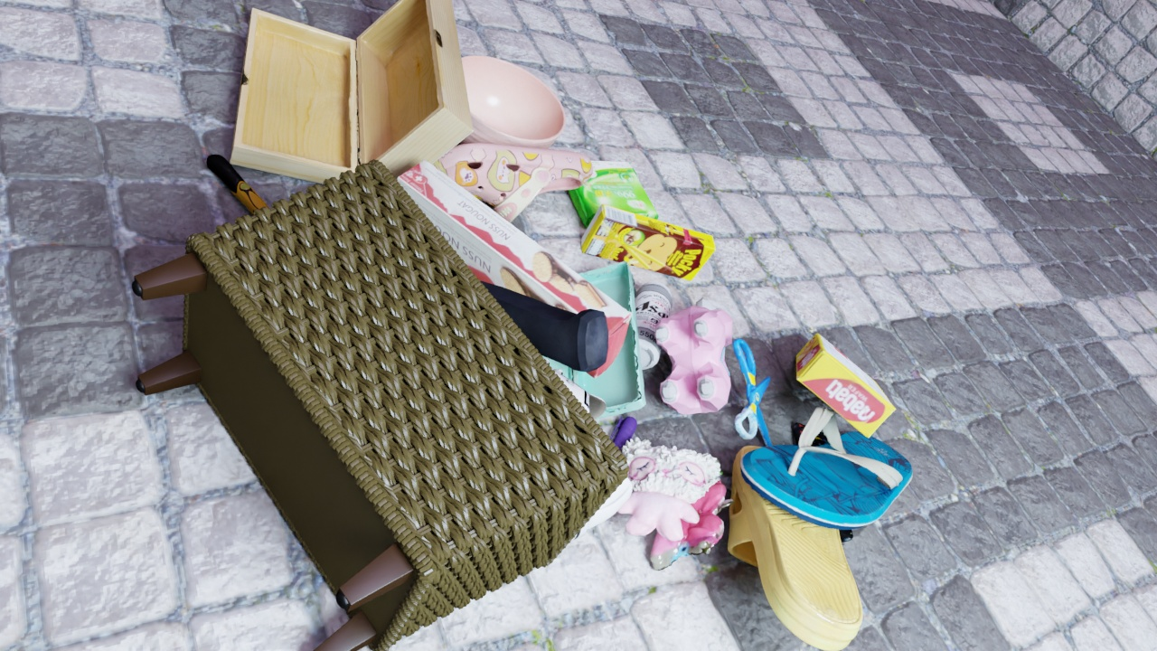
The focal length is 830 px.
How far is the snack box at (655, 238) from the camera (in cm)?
97.9
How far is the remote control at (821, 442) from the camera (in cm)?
87.9
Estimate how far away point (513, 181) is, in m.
0.89
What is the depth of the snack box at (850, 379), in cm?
90.5
